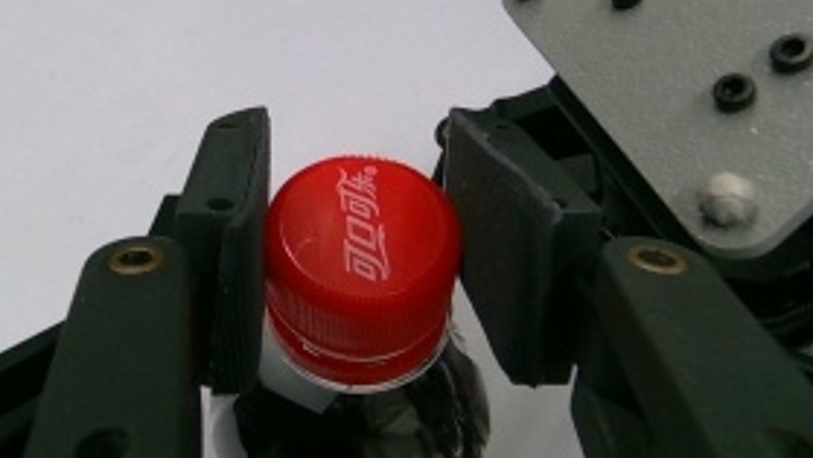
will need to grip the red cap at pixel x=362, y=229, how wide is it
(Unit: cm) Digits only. 2.8
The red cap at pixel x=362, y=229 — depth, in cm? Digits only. 9.8
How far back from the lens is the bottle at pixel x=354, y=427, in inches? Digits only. 4.2
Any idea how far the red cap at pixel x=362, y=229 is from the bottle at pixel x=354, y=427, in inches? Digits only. 1.4
